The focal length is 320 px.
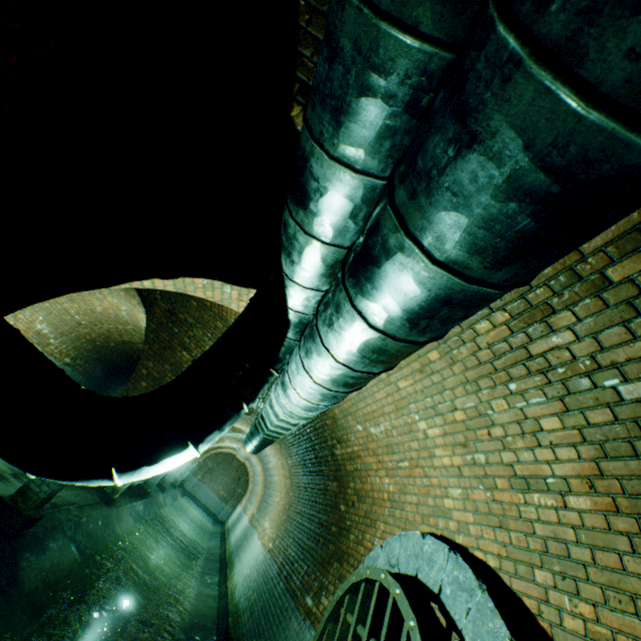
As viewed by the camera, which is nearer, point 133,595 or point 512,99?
point 512,99

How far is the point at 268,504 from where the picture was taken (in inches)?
541

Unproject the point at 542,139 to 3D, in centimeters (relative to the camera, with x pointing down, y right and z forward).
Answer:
(-37, 46, 66)

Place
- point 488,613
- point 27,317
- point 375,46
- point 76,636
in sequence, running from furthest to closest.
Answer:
1. point 27,317
2. point 76,636
3. point 488,613
4. point 375,46

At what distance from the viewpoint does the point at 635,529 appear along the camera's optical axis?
1.69 m

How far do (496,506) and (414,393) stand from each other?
1138 millimetres

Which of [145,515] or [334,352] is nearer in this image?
[334,352]

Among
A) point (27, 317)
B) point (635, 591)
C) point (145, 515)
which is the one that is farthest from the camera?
point (145, 515)

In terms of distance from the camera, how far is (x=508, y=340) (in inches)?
85.8

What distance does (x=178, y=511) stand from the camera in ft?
62.9

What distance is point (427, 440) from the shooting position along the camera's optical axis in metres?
3.35

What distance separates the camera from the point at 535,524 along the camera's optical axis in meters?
2.24

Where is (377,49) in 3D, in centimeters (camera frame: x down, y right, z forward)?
(-88, 18, 104)

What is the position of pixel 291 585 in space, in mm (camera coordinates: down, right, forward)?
(5256, -566, 6359)

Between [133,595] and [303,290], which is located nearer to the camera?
[303,290]

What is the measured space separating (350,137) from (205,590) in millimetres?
13713

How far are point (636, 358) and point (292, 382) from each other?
216 centimetres

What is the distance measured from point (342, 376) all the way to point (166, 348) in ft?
18.2

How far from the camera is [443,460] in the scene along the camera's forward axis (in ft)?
10.4

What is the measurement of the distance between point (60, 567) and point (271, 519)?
7.01 m

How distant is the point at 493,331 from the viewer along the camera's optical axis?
7.37ft

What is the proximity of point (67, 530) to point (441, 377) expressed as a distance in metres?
8.43

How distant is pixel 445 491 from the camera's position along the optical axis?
315 cm
